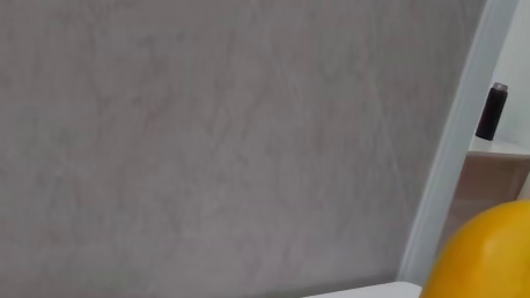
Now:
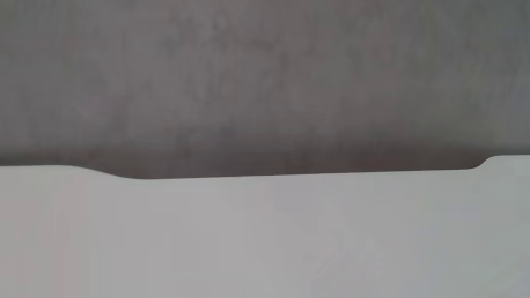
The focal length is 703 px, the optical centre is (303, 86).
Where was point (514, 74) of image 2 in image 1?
[178, 230]
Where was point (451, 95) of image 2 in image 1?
[104, 261]
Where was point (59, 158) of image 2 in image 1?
out of view
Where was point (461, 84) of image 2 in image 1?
[115, 248]
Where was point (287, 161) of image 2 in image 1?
out of view
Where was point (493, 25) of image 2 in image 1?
[149, 182]
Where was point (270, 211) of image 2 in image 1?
out of view
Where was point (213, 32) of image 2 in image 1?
out of view
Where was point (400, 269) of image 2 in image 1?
out of view
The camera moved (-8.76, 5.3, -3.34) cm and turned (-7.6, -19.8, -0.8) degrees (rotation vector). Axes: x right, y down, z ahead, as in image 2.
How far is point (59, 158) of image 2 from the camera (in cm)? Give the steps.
In image 1: out of view, so can't triangulate
Estimated depth ≈ 49.4 cm
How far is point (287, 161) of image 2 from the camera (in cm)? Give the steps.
In image 1: out of view, so can't triangulate
Estimated depth ≈ 57.7 cm
